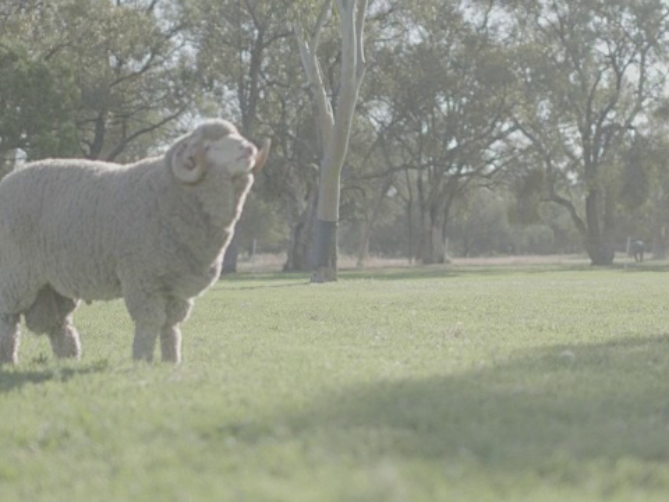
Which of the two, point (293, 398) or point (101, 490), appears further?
point (293, 398)

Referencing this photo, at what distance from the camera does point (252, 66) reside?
41.7m

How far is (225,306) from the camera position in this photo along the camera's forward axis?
16327 mm

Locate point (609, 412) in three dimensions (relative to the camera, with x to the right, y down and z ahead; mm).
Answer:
(1378, 806, 5131)

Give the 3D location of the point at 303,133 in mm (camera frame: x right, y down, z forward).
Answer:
(-1495, -5628, 49498)

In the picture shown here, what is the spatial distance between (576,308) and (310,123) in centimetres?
3594

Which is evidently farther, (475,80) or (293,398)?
(475,80)

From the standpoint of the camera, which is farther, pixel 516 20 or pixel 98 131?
pixel 516 20

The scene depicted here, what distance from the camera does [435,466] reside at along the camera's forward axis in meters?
3.90

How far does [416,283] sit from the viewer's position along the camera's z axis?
2647cm

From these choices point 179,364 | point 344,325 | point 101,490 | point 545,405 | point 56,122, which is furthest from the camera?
point 56,122

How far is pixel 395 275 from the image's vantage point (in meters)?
35.6

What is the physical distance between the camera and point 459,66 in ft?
157

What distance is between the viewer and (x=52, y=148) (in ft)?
112

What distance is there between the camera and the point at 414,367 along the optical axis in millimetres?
7031

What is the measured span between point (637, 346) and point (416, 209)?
60294mm

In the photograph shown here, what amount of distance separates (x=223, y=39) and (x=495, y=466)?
3842 cm

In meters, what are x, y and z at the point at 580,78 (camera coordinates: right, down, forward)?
(11.80, -8.26, 49.21)

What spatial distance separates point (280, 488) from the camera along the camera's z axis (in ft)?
12.0

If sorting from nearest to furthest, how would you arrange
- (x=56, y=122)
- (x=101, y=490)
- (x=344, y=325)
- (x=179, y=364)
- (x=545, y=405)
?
1. (x=101, y=490)
2. (x=545, y=405)
3. (x=179, y=364)
4. (x=344, y=325)
5. (x=56, y=122)

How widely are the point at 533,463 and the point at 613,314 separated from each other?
9600 mm

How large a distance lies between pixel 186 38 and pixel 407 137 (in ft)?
46.6

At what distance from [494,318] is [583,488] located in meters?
8.97
